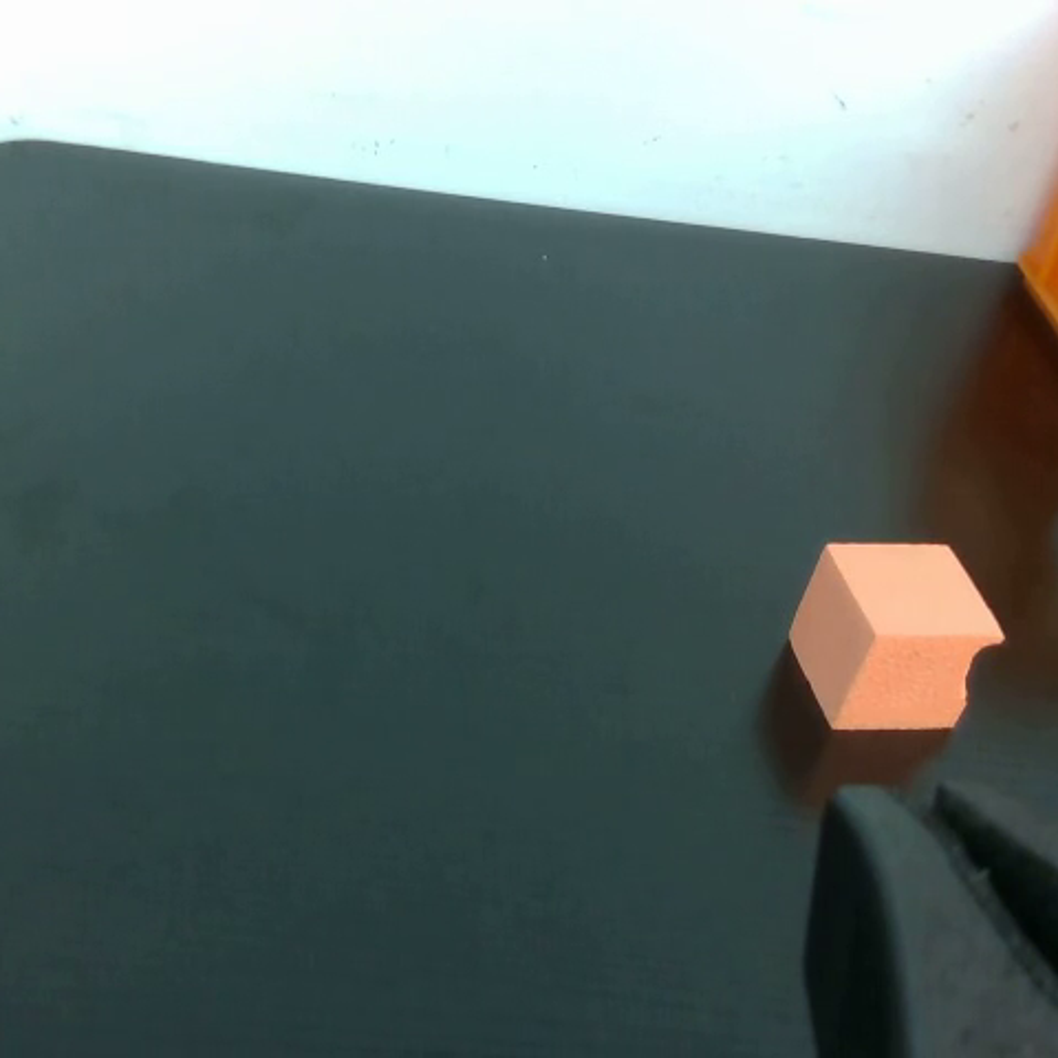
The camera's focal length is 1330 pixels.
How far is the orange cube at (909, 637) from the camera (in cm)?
37.5
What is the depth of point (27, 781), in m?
0.339
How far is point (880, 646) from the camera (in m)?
0.364
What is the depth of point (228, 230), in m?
0.575
